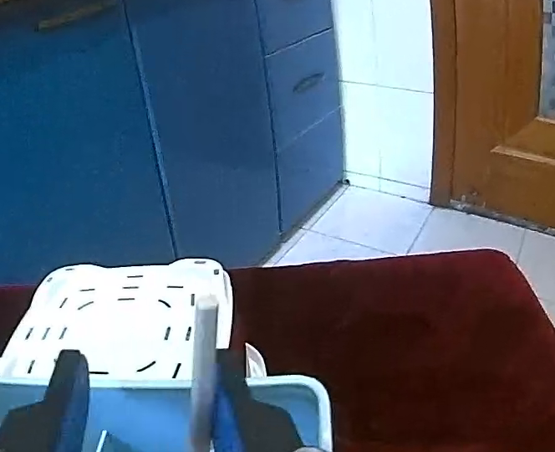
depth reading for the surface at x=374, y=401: 29.3 centimetres
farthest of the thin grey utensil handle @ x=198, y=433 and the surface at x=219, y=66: The surface at x=219, y=66
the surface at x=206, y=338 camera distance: 10.7 centimetres
